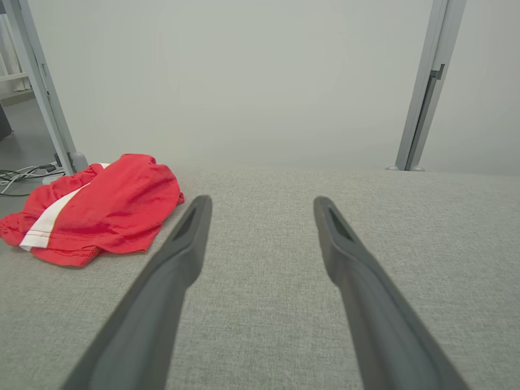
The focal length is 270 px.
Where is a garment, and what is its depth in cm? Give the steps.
Position in the image: (100, 211)
Edge pixels: (6, 242), (179, 188)
Span in the image = √((179 − 6)² + (242 − 188)²) = 181 px
Physical span ≈ 19.8 cm
Depth = focal length × physical span / span in the image = 270 × 19.8 / 181 = 29.5 cm
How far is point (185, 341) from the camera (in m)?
0.19
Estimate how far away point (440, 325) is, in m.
0.20
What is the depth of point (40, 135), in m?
1.67
